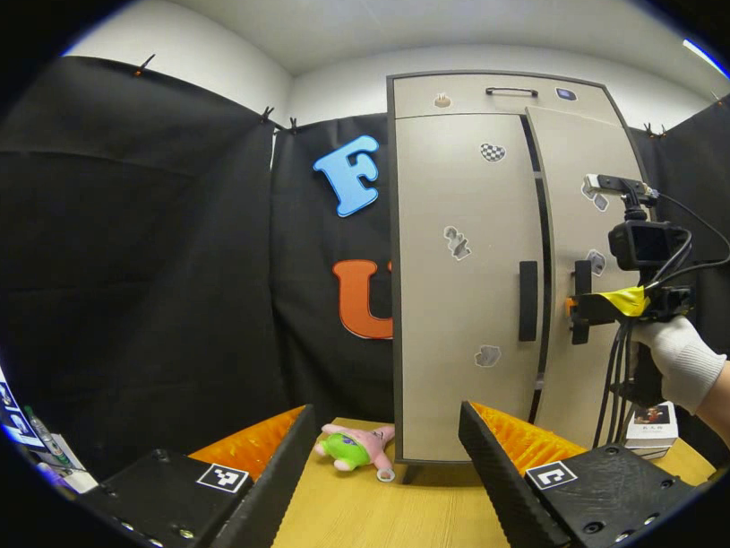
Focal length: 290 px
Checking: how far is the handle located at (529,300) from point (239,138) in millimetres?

1095 mm

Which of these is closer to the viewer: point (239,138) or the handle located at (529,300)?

the handle located at (529,300)

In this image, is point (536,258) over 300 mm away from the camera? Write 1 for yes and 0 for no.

1

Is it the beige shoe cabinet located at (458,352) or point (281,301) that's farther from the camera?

point (281,301)

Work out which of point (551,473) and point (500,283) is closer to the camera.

point (551,473)

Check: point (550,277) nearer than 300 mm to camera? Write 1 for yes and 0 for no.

0

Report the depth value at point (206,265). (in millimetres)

806 mm

